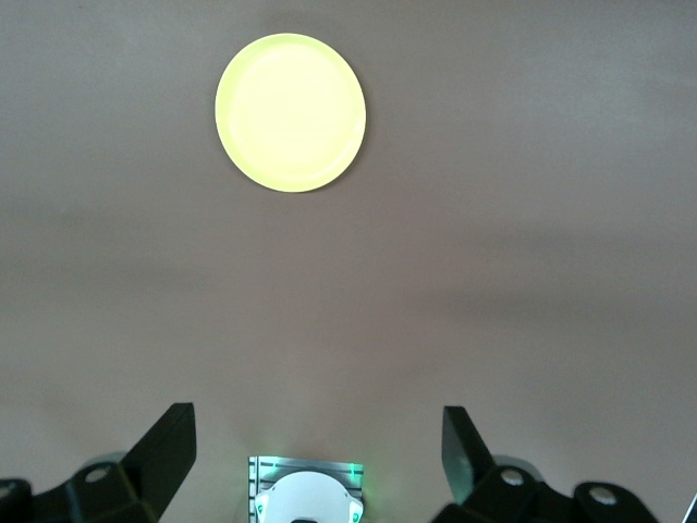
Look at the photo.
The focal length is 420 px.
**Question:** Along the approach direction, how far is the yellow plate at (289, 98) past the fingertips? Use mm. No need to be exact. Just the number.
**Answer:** 385

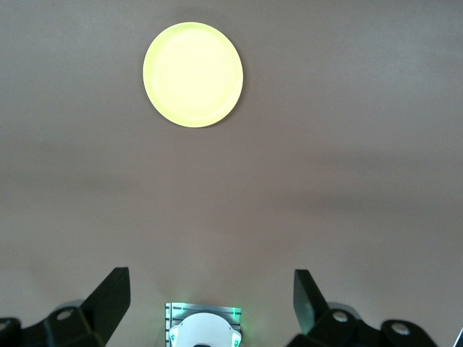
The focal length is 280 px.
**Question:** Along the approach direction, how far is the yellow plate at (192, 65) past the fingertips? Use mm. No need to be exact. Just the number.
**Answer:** 385

